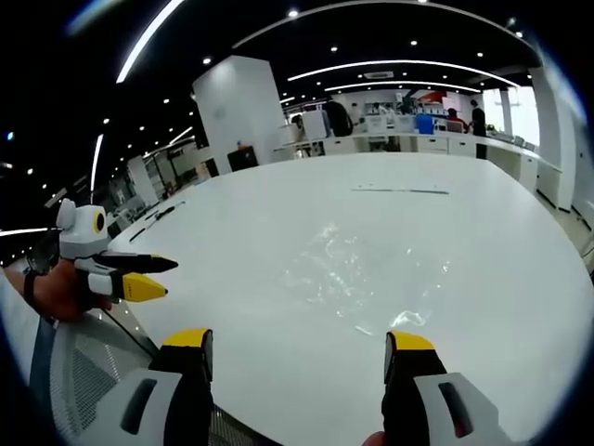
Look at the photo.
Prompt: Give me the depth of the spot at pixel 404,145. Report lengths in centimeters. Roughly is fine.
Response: 321

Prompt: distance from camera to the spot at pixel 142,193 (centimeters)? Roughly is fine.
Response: 410

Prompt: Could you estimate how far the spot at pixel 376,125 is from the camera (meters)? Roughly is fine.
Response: 1.85

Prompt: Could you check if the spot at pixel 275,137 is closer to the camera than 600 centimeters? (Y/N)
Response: Y.

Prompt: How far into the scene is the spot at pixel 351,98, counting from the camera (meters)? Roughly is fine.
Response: 4.88

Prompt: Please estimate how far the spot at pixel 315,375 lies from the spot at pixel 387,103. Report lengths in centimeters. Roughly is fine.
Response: 643

